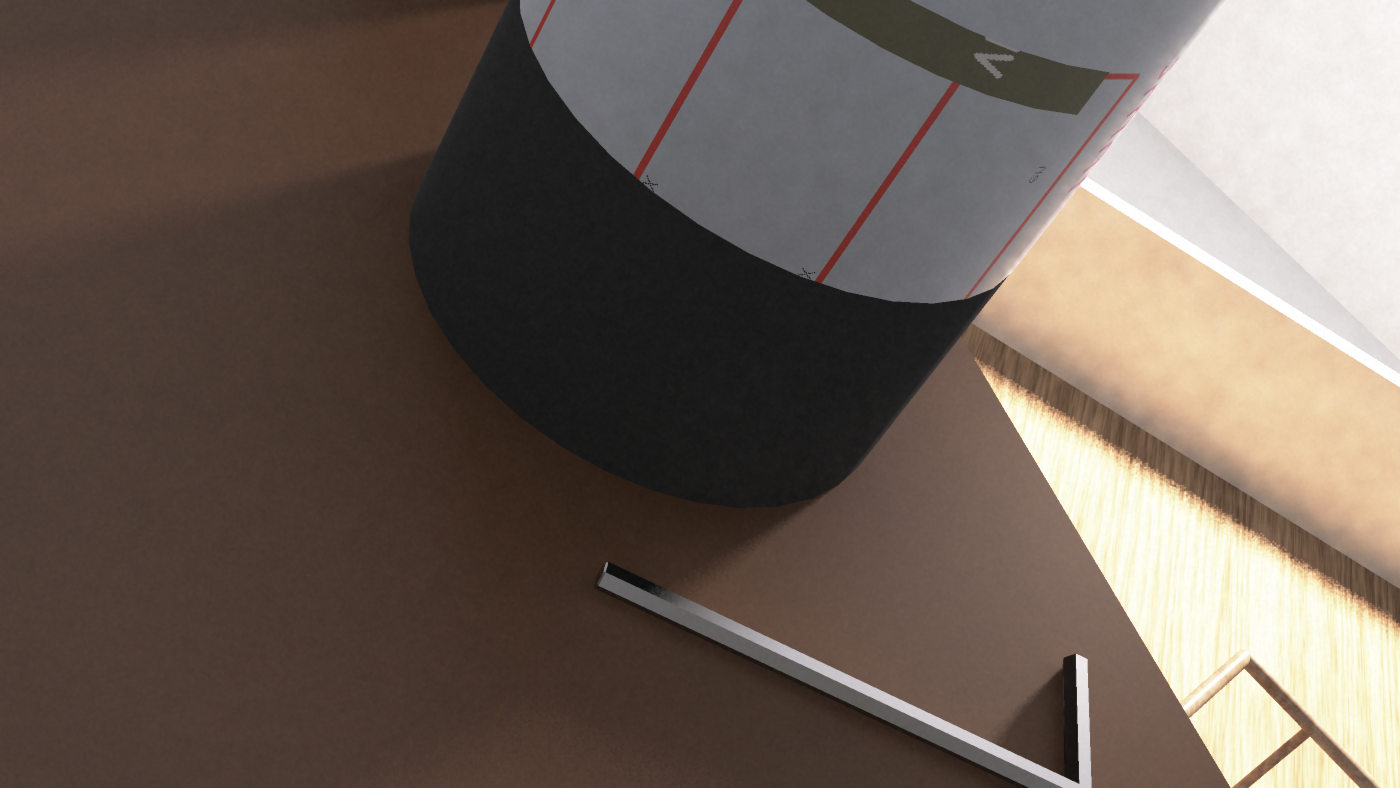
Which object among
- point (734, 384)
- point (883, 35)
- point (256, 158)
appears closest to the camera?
point (883, 35)

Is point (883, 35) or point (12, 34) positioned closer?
point (883, 35)

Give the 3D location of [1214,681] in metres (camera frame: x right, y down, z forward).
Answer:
(0.275, 0.154, 0.942)

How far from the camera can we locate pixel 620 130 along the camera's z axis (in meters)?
0.204

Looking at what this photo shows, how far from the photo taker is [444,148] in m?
0.238

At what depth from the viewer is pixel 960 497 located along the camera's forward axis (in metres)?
0.261

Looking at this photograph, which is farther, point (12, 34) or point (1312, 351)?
point (1312, 351)

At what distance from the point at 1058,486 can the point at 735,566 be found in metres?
1.213

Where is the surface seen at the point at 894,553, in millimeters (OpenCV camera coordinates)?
(27, 22, 245)

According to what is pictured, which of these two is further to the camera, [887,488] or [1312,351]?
[1312,351]

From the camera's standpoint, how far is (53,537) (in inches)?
7.19

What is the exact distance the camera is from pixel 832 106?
0.629 ft

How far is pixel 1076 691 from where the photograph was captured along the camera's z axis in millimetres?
237

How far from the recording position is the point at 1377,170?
372.4cm

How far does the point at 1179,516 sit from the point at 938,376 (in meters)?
1.236

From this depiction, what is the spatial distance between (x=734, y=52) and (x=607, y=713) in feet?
0.248

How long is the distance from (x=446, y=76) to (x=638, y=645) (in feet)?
0.351

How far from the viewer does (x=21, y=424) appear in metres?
0.191

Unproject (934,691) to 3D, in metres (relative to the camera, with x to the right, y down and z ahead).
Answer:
(0.031, 0.039, 0.229)

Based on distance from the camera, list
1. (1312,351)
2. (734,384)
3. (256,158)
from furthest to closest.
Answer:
(1312,351) > (256,158) > (734,384)

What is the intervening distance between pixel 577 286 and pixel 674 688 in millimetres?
50

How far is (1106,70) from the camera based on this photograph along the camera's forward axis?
194mm

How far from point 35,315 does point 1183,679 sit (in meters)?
1.209
